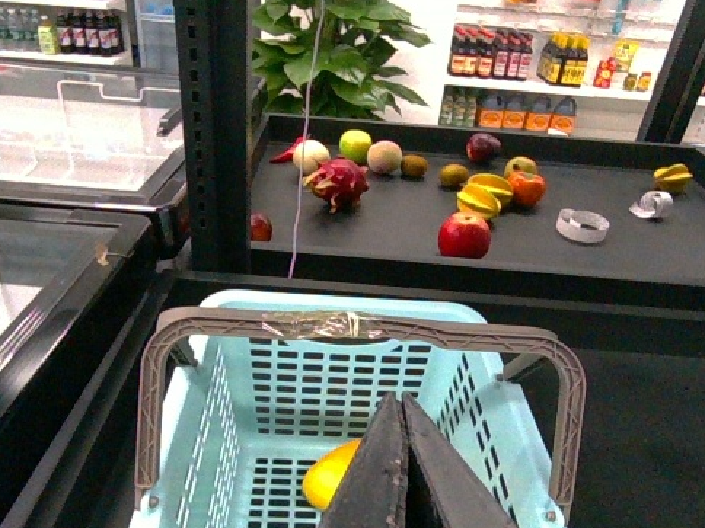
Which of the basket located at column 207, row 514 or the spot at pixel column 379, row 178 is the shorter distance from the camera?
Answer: the basket located at column 207, row 514
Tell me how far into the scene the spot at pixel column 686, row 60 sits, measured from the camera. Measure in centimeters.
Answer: 182.8cm
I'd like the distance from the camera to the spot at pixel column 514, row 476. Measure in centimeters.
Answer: 44.3cm
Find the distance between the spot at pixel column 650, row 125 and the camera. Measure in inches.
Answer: 75.8in
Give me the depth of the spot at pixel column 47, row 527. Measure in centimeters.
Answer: 47.9cm
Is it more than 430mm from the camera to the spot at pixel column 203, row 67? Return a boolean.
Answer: true
